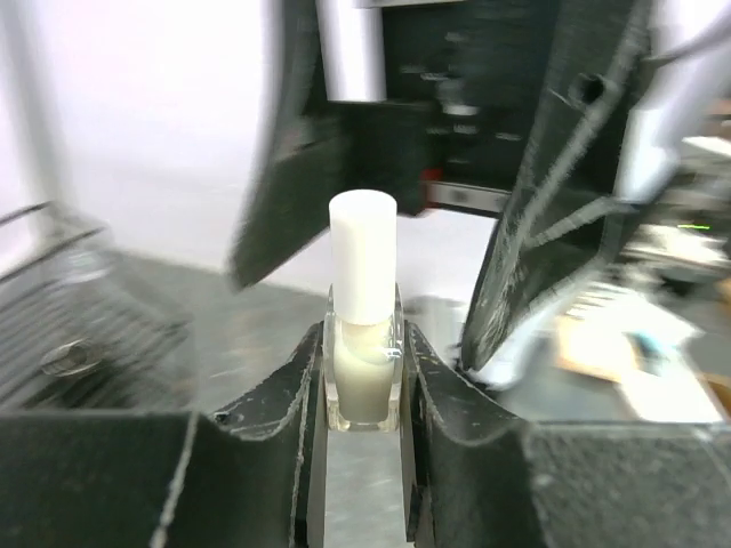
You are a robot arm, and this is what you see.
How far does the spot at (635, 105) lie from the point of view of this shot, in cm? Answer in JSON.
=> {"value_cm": 14.1}
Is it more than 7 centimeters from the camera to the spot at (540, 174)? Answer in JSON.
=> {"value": true}
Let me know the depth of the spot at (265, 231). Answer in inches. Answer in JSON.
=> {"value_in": 6.5}
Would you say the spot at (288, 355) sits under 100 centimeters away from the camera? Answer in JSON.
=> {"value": true}
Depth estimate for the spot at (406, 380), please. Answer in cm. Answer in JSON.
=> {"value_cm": 11.1}
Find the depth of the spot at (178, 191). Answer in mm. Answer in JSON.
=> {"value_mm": 806}
